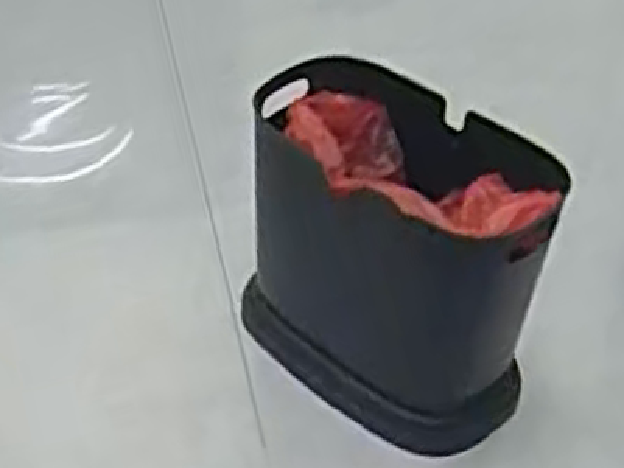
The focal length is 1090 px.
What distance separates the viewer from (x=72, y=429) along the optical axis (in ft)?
3.849

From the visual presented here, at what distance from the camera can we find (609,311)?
138.6cm

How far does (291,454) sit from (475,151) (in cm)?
35.2

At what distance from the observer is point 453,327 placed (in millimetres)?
1102

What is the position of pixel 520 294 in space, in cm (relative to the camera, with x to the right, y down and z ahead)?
(18.6, 5.8, 105.3)

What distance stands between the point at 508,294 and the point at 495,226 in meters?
0.121

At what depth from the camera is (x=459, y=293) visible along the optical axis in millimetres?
1085

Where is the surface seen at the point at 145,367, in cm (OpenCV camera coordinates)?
(-19.2, 15.5, 124.3)

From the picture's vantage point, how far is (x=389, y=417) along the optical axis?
3.745 ft

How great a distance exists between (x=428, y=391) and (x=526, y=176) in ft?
0.819

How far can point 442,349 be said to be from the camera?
111.9cm

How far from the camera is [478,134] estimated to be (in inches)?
42.92

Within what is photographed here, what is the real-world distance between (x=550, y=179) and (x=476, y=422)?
0.895ft

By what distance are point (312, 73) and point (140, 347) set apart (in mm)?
383

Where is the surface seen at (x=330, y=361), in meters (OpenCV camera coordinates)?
(0.018, 0.137, 1.181)

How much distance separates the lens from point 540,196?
0.970 meters

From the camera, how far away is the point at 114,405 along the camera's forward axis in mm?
1195

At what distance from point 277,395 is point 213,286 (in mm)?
176
